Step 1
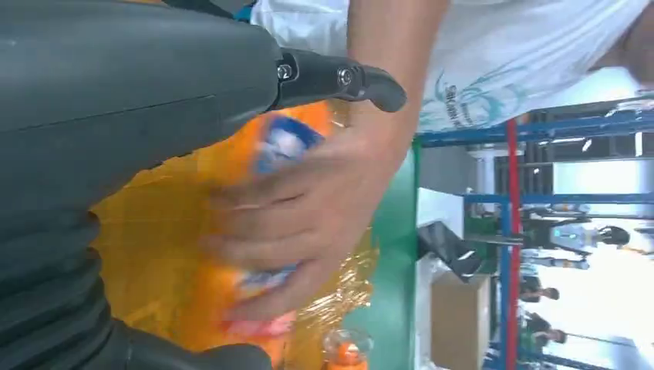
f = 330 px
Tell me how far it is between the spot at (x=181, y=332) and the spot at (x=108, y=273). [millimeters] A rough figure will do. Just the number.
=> 75
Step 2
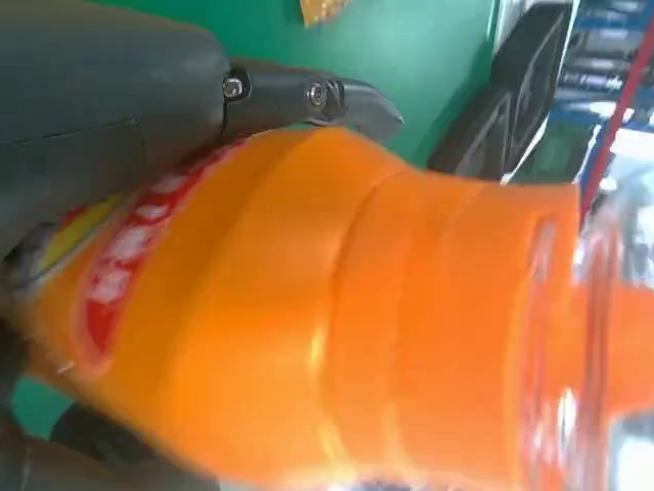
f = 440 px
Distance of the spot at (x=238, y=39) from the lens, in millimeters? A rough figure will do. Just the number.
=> 299
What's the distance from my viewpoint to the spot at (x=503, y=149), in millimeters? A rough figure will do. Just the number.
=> 813
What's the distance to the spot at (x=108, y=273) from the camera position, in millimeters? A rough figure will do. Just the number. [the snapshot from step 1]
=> 215
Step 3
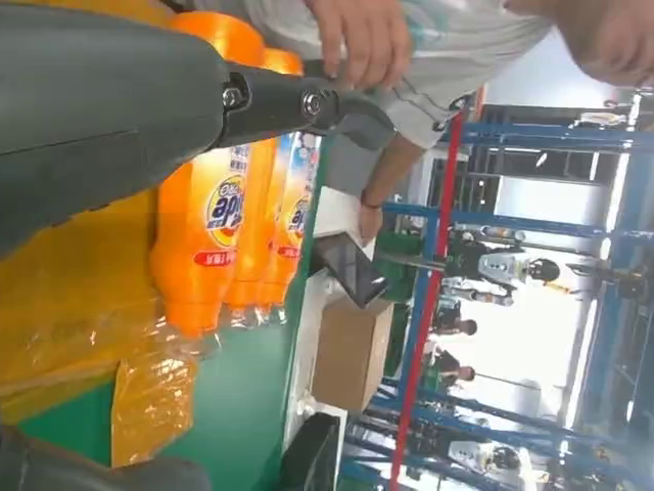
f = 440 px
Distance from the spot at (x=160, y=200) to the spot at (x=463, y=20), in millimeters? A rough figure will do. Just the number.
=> 523
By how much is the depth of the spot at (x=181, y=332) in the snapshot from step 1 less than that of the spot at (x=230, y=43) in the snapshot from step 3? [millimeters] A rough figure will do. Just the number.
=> 87
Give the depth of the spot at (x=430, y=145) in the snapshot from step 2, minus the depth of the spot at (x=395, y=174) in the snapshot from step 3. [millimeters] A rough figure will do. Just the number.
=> -337
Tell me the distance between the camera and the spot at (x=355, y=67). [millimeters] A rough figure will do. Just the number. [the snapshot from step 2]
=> 430
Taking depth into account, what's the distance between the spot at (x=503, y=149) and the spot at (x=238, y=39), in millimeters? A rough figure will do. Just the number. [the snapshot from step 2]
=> 638
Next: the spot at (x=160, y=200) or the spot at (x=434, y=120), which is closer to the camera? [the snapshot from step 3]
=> spot at (x=160, y=200)
